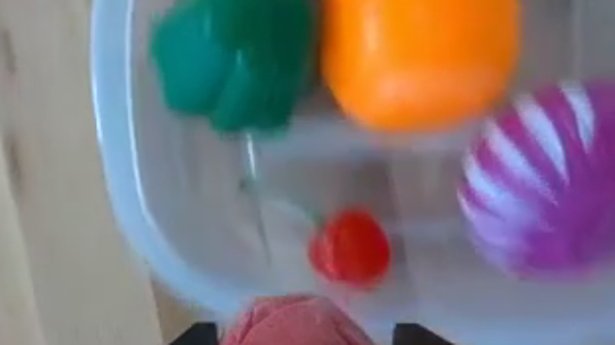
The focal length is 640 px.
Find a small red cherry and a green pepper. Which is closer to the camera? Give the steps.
Small red cherry: pixel (351, 249), depth ≈ 19.9 cm
Green pepper: pixel (231, 48), depth ≈ 15.7 cm
Compare the depths: 15.7 < 19.9
Answer: green pepper
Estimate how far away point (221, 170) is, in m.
0.216
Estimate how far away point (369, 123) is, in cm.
17.0
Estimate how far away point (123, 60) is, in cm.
21.9
